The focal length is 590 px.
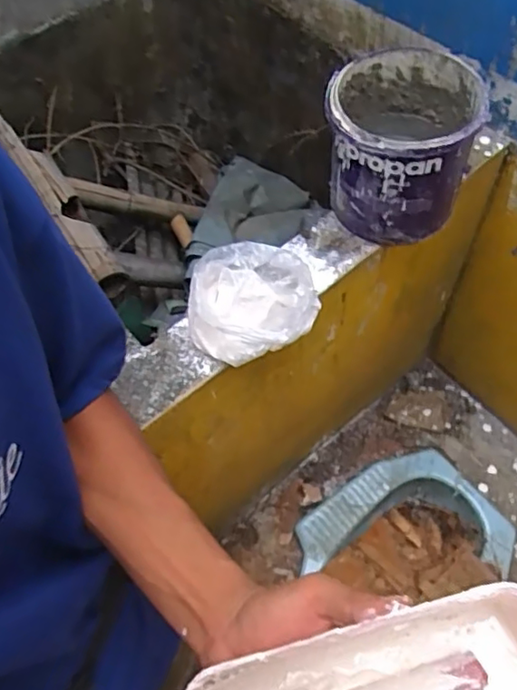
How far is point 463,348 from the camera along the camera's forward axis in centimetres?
138.5

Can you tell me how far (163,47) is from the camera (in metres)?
1.320

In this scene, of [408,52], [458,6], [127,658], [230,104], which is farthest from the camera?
[230,104]

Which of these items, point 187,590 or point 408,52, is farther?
point 408,52

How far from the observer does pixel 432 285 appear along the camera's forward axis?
1.148m

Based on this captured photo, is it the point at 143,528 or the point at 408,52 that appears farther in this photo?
the point at 408,52

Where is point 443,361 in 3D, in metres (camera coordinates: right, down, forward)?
(0.459, 0.039, 1.487)

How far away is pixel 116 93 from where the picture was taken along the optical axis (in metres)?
1.299

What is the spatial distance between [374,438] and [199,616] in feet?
3.593

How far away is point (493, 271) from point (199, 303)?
683mm

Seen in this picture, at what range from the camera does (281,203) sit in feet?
4.052

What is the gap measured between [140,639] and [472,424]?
1104 millimetres

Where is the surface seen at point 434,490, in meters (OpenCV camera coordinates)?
(0.401, 0.330, 1.387)

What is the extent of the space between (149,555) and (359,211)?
0.542 m

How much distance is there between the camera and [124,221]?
140.4cm

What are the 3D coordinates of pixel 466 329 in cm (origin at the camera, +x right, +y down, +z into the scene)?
(46.7, -3.8, 133.7)

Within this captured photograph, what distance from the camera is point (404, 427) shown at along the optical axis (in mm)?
1429

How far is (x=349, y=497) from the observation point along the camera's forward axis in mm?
1374

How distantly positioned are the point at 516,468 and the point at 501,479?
0.143 ft

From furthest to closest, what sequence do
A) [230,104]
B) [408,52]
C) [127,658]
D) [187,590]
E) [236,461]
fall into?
1. [230,104]
2. [236,461]
3. [408,52]
4. [127,658]
5. [187,590]

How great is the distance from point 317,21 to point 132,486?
0.942 meters

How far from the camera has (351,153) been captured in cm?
70.1
